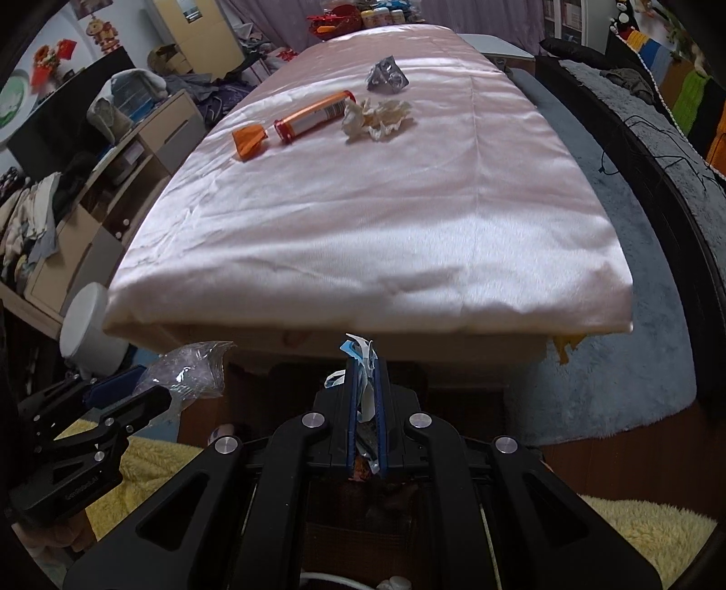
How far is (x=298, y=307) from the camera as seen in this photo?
0.174m

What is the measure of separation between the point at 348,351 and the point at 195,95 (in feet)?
6.872

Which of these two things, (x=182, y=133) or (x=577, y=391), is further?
(x=182, y=133)

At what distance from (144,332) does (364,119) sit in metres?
0.404

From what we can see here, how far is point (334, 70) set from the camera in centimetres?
40.6

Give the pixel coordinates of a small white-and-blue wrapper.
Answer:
(360, 358)

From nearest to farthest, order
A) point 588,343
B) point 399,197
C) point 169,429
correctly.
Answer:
point 399,197
point 588,343
point 169,429

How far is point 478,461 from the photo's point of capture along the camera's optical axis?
6.6 centimetres

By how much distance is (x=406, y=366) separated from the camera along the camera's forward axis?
0.291 metres

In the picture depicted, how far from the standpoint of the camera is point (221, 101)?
1.348 m

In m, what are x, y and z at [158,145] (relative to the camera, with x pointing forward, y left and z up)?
(1.070, 1.139, 0.859)

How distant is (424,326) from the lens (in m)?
0.153

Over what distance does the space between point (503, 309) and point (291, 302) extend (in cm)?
12.7

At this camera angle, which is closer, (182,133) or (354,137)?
(354,137)

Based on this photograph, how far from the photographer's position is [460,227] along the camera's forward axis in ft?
0.517

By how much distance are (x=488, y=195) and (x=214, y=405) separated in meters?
0.689

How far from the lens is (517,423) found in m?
0.404

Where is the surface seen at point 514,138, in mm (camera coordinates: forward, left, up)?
(194, -137, 144)
